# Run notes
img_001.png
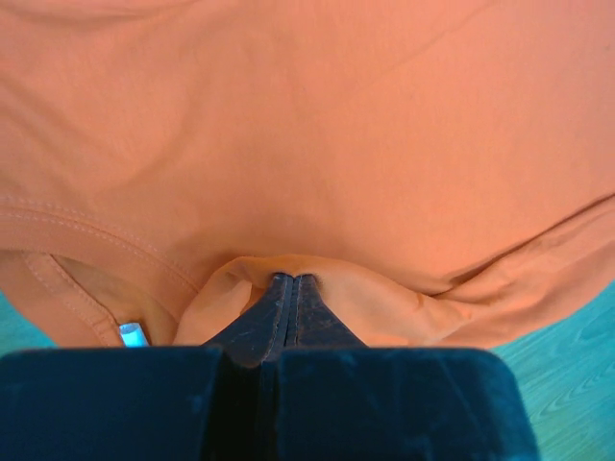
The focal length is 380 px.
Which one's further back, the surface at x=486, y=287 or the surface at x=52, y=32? I think the surface at x=486, y=287.
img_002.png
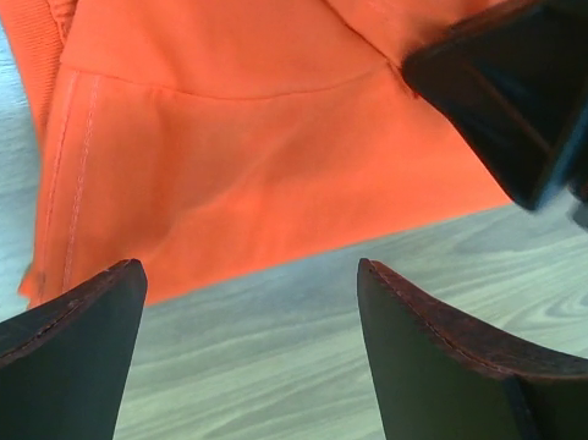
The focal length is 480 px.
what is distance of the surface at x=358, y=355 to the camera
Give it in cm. About 26 cm from the camera.
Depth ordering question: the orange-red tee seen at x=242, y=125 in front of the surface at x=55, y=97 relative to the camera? Nope
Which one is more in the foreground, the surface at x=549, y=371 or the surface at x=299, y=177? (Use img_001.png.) The surface at x=299, y=177 sits closer.
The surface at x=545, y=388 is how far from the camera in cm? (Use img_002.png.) Around 5 cm.
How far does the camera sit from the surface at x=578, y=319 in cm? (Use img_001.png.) I'd estimate 36 cm.
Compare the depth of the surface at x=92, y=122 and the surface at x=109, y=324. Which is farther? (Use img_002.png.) That would be the surface at x=92, y=122.
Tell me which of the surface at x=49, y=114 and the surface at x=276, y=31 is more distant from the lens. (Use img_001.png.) Farther: the surface at x=276, y=31
